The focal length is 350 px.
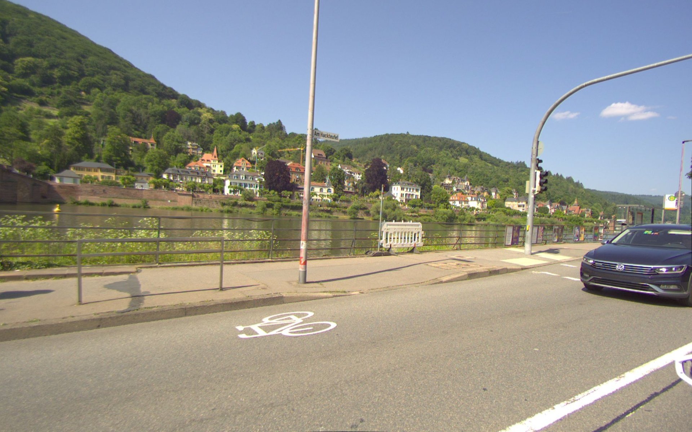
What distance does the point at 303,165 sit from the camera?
6.90m

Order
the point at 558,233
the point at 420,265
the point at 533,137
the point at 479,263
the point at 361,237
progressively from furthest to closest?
1. the point at 558,233
2. the point at 533,137
3. the point at 361,237
4. the point at 479,263
5. the point at 420,265

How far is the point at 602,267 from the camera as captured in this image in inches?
291

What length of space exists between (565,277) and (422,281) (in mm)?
4363

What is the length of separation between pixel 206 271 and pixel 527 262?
9718mm

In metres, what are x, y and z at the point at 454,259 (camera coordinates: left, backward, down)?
(-3.22, -10.84, 1.20)

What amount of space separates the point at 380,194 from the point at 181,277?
21.4ft

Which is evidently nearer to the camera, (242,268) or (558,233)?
(242,268)

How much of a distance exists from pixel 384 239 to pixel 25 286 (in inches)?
346

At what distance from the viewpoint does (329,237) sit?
34.6ft

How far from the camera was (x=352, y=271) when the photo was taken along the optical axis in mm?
8531

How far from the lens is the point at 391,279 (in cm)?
804

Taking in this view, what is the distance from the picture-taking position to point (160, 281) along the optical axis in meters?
6.52

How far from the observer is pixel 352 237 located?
1103 centimetres

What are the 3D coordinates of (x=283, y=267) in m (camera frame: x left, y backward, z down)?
(1.52, -8.32, 1.09)

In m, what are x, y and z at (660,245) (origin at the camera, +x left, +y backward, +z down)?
(-6.44, -7.31, 0.53)

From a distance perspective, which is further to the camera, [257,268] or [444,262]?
[444,262]

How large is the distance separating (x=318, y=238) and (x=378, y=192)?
8.36 feet

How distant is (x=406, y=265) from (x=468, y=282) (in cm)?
181

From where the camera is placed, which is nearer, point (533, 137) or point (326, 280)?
point (326, 280)

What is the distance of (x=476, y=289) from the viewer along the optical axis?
24.2ft

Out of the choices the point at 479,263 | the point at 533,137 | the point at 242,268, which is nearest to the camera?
the point at 242,268

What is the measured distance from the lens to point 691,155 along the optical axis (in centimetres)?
4659
